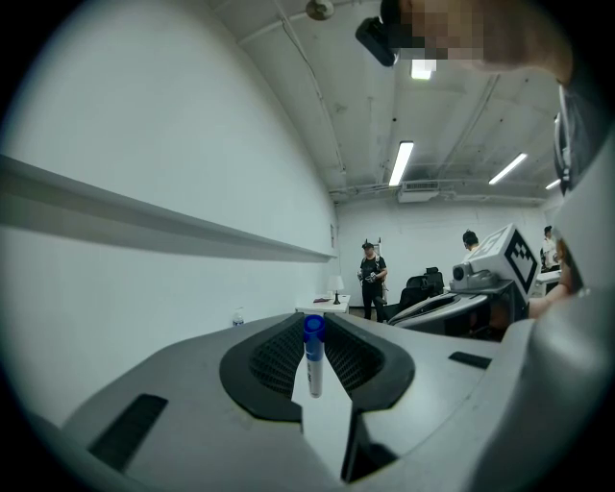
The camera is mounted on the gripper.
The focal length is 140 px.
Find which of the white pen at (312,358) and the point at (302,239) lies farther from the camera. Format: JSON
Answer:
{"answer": "point at (302,239)"}
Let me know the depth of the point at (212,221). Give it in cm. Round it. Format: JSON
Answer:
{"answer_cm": 54}
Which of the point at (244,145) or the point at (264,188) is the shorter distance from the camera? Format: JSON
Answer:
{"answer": "point at (244,145)"}
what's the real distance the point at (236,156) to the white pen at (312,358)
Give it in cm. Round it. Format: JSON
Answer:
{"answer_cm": 88}
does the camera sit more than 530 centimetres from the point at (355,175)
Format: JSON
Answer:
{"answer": false}
